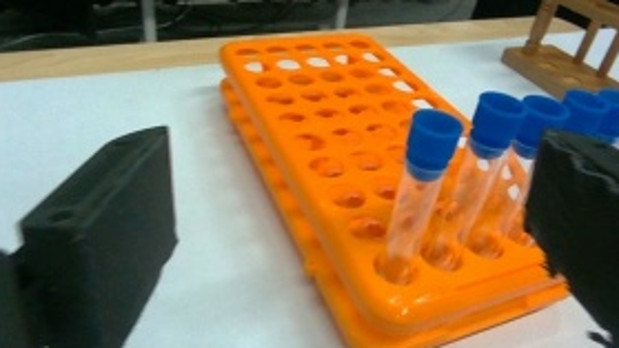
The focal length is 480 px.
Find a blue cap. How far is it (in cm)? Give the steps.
Position in the image: (435, 134)
Opposite edges: (417, 176), (442, 112)
Apparent span = √((442 − 417)² + (176 − 112)²) = 69 px
Physical span ≈ 2.3 cm
Distance from the camera = focal length × physical span / apparent span = 480 × 2.3 / 69 = 16.0 cm
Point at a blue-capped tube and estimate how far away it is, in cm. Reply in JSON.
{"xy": [500, 111], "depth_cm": 15.7}
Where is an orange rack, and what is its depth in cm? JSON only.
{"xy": [325, 96], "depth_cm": 30.5}
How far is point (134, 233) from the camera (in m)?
0.079
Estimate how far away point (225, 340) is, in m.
0.212
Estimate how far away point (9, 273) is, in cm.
6.2
